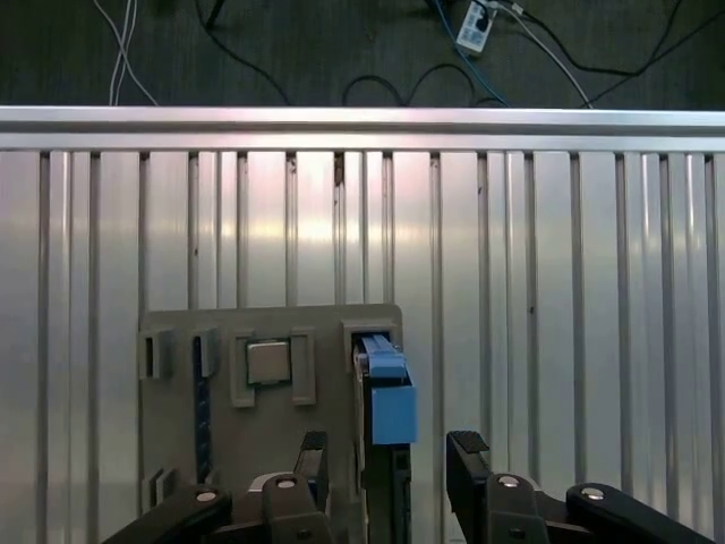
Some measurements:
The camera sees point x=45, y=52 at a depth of one thousand two hundred seven millimetres.
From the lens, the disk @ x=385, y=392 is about two hundred seven millimetres away.
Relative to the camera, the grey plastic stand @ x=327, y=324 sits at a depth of three hundred fifty-seven millimetres.
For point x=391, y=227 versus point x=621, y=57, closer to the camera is point x=391, y=227.
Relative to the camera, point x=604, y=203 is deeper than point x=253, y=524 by two hundred seventy-six millimetres.
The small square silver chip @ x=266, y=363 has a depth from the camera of three hundred forty-six millimetres.
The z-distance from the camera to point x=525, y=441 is three hundred seventy millimetres.
